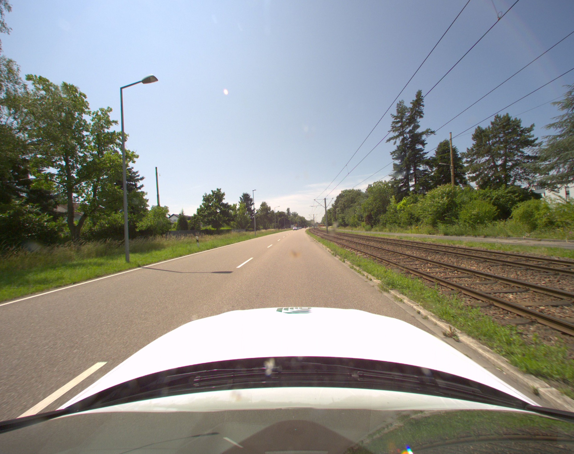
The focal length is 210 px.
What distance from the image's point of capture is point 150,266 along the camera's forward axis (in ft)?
31.6

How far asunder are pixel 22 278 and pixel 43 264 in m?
3.78

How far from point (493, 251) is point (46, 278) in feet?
57.7

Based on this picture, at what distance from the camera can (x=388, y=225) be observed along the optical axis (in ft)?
125

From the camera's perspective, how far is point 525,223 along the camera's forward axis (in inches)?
641

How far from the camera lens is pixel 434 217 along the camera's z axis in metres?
24.9

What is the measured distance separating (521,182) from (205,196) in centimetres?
5004

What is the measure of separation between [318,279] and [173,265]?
6.85 m

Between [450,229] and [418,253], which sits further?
[450,229]

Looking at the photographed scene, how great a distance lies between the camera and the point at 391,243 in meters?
16.3

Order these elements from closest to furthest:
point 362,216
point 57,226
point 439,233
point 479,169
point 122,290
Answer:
point 122,290 < point 57,226 < point 439,233 < point 479,169 < point 362,216

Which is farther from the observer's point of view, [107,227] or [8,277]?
[107,227]

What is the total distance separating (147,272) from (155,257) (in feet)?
13.2

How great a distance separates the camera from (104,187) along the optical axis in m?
17.6

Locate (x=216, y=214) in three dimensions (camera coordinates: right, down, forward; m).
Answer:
(-14.72, -2.20, 42.18)

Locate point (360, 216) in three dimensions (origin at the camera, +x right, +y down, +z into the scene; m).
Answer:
(19.58, -2.49, 60.42)

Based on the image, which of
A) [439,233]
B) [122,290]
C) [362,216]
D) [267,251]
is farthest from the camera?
[362,216]

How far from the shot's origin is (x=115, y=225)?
69.7 feet

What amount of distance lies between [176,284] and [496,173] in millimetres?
42898

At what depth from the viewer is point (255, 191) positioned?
4051 centimetres

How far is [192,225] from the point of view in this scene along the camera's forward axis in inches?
1980

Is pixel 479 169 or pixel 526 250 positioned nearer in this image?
pixel 526 250

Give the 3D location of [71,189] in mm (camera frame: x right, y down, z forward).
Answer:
(-15793, -2572, 15451)
